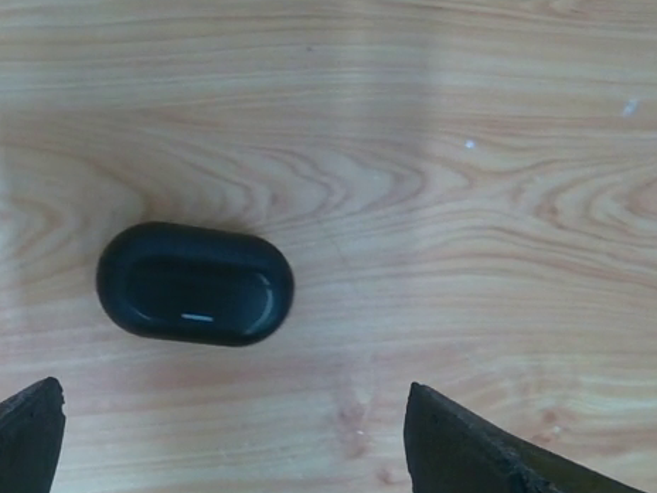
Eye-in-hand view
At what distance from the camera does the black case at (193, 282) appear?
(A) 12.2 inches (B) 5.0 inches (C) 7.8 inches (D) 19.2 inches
(C) 7.8 inches
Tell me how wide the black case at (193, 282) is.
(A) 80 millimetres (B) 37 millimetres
(B) 37 millimetres
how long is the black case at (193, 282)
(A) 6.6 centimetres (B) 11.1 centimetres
(A) 6.6 centimetres
